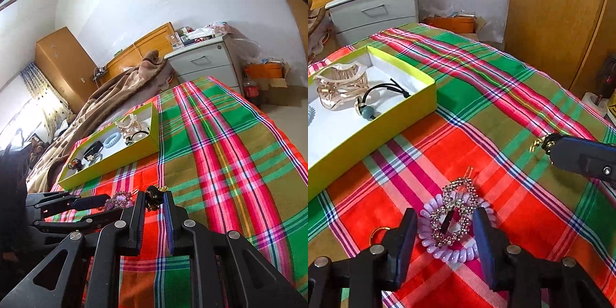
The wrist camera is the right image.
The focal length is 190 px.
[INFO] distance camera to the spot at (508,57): 26.1 cm
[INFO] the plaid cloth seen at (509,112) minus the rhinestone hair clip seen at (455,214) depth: 6.5 cm
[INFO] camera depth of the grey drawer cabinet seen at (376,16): 59.5 cm
